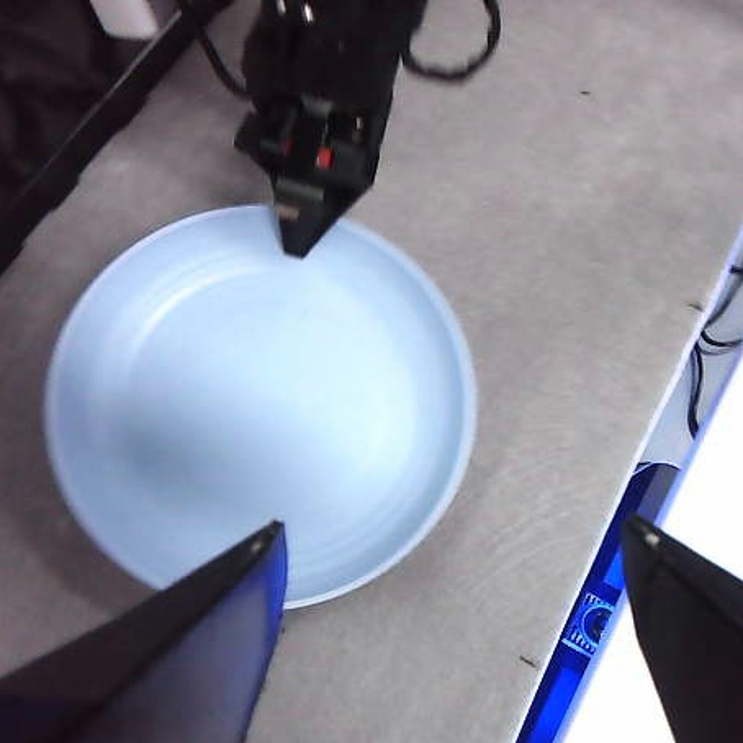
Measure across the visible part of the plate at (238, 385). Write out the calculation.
Real size ≈ 21.3 cm
Edges: (49, 373), (474, 436)
Size in the image = √((474 − 49)² + (436 − 373)²) = 430 px
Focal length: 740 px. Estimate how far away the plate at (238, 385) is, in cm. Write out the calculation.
Distance from the camera = focal length × real size / size in the image = 740 × 21.3 / 430 = 36.7 cm
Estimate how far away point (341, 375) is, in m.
0.395
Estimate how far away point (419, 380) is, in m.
0.394
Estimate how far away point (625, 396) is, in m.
0.406
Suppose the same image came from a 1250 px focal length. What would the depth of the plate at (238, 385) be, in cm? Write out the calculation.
Distance from the camera = focal length × real size / size in the image = 1250 × 21.3 / 430 = 61.9 cm
